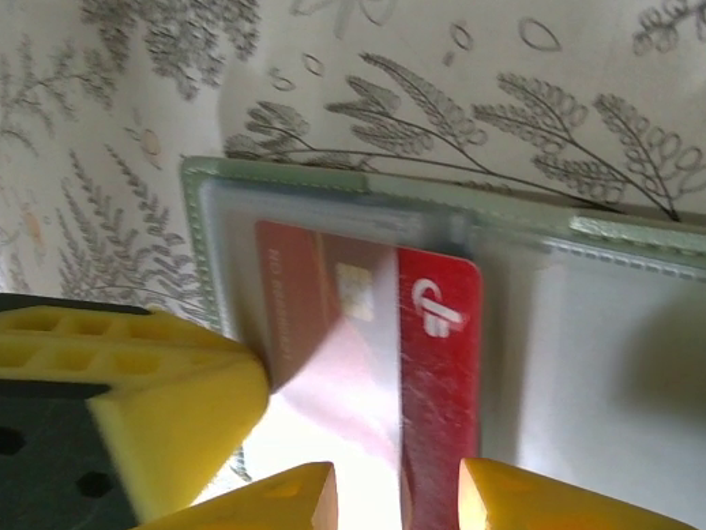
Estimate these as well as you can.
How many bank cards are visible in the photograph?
There is one bank card visible.
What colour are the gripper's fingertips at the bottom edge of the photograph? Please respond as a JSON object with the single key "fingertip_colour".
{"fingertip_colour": "yellow"}
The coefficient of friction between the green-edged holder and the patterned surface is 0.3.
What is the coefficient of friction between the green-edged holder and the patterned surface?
The coefficient of friction between the holder and the surface is 0.3.
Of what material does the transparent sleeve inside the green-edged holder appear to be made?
Clear, flexible plastic
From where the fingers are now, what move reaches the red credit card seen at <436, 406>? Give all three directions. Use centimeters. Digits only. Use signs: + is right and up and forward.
[0.7, 0.7, 1.3]
